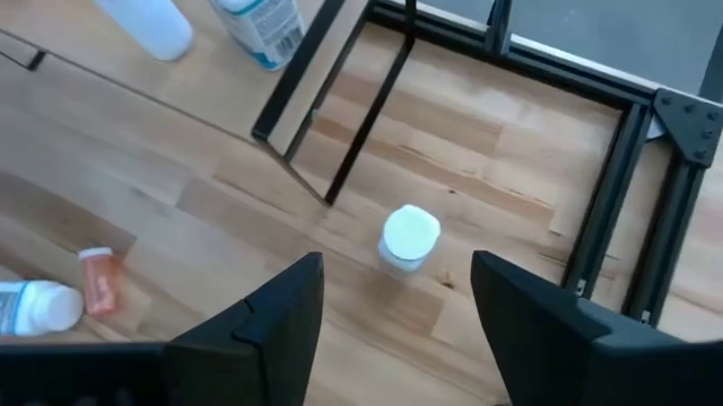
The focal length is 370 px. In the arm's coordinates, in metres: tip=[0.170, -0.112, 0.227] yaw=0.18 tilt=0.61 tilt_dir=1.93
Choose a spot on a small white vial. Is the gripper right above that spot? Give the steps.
Small white vial: pixel (412, 229)
Where the gripper would land: (412, 285)
Offset right in the picture ≈ 0.002 m
Offset up in the picture ≈ 0.039 m
Picture right, in the arm's axes = (cos(yaw), sin(yaw)) = (cos(0.18), sin(0.18)) = (0.984, 0.179)
Picture up, in the arm's axes = (-sin(yaw), cos(yaw)) = (-0.179, 0.984)
Move = offset right × picture right + offset up × picture up = 0.002 × (0.984, 0.179) + 0.039 × (-0.179, 0.984) = (-0.005, 0.039) m
Target = tip + move = (0.170, -0.112) + (-0.005, 0.039) = (0.165, -0.073) m
Length of the move = √((-0.005)² + 0.039²) = 0.039 m
Lined up (within 0.02 m)? 0.039 ≥ 0.02, so no
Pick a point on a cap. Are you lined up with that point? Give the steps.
Cap: pixel (59, 305)
Where the gripper would land: (412, 285)
Offset right in the picture ≈ -0.326 m
Offset up in the picture ≈ -0.021 m
Picture right, in the arm's axes = (cos(yaw), sin(yaw)) = (cos(0.18), sin(0.18)) = (0.984, 0.179)
Picture up, in the arm's axes = (-sin(yaw), cos(yaw)) = (-0.179, 0.984)
Move = offset right × picture right + offset up × picture up = -0.326 × (0.984, 0.179) + (-0.021) × (-0.179, 0.984) = (-0.317, -0.079) m
Target = tip + move = (0.170, -0.112) + (-0.317, -0.079) = (-0.147, -0.191) m
Length of the move = √((-0.317)² + (-0.079)²) = 0.327 m
Lined up (within 0.02 m)? 0.327 ≥ 0.02, so no
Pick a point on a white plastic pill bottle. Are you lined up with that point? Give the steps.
White plastic pill bottle: pixel (262, 21)
Where the gripper would land: (412, 285)
Offset right in the picture ≈ -0.074 m
Offset up in the picture ≈ 0.132 m
Picture right, in the arm's axes = (cos(yaw), sin(yaw)) = (cos(0.18), sin(0.18)) = (0.984, 0.179)
Picture up, in the arm's axes = (-sin(yaw), cos(yaw)) = (-0.179, 0.984)
Move = offset right × picture right + offset up × picture up = -0.074 × (0.984, 0.179) + 0.132 × (-0.179, 0.984) = (-0.096, 0.117) m
Target = tip + move = (0.170, -0.112) + (-0.096, 0.117) = (0.074, 0.005) m
Length of the move = √((-0.096)² + 0.117²) = 0.151 m
Lined up (within 0.02 m)? 0.151 ≥ 0.02, so no
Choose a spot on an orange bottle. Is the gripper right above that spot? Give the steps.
Orange bottle: pixel (102, 292)
Where the gripper would land: (412, 285)
Offset right in the picture ≈ -0.306 m
Offset up in the picture ≈ -0.009 m
Picture right, in the arm's axes = (cos(yaw), sin(yaw)) = (cos(0.18), sin(0.18)) = (0.984, 0.179)
Picture up, in the arm's axes = (-sin(yaw), cos(yaw)) = (-0.179, 0.984)
Move = offset right × picture right + offset up × picture up = -0.306 × (0.984, 0.179) + (-0.009) × (-0.179, 0.984) = (-0.299, -0.064) m
Target = tip + move = (0.170, -0.112) + (-0.299, -0.064) = (-0.129, -0.176) m
Length of the move = √((-0.299)² + (-0.064)²) = 0.306 m
Lined up (within 0.02 m)? 0.306 ≥ 0.02, so no
